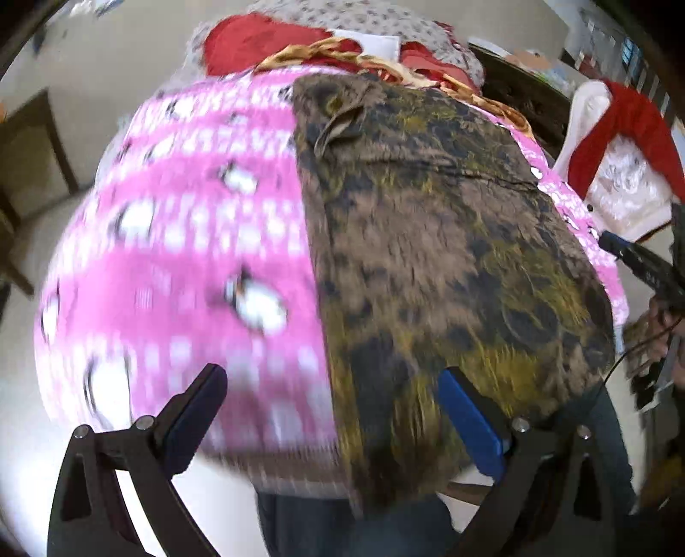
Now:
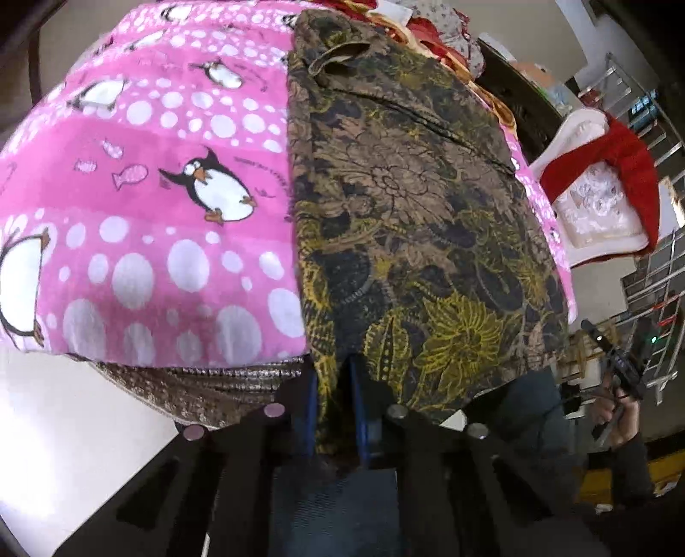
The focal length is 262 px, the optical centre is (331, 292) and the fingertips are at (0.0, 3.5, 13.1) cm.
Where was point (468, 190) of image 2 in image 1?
[490, 229]
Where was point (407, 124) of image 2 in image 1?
[419, 178]
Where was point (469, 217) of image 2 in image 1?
[493, 260]
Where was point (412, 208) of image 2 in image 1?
[432, 272]
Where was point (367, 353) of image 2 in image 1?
[396, 425]
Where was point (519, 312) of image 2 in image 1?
[554, 342]
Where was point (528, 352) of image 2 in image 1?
[569, 377]
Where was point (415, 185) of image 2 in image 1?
[433, 244]
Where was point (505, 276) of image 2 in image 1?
[536, 309]
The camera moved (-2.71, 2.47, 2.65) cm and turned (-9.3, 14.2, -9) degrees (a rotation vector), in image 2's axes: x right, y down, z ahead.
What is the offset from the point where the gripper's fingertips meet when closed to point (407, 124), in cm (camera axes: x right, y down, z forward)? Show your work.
Match in image 1: (419, 178)
Lens distortion: too large to triangulate
Estimated depth ≈ 24.5 cm
Right of the camera ≈ 8.7 cm
Down from the camera ≈ -19.2 cm
From the fingertips = (right, down, depth) - fingertips = (8.7, -19.2, 24.5) - (0.0, 3.5, 13.1) = (8.7, -22.7, 11.4) cm
Is that point where the fingertips would close? no
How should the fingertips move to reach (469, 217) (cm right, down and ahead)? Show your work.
Match in image 1: (493, 260)
Lens distortion: too large to triangulate
Estimated depth ≈ 22.7 cm
Right of the camera ≈ 13.7 cm
Down from the camera ≈ -7.5 cm
From the fingertips = (right, down, depth) - fingertips = (13.7, -7.5, 22.7) - (0.0, 3.5, 13.1) = (13.7, -11.0, 9.6) cm
Is that point where the fingertips would close? no
